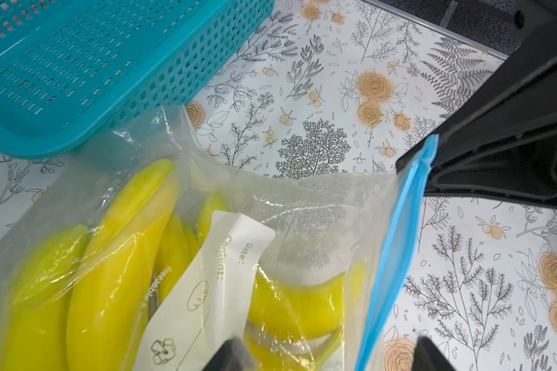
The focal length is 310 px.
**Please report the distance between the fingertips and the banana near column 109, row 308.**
approx. 13.8 cm

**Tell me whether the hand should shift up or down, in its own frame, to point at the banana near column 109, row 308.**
down

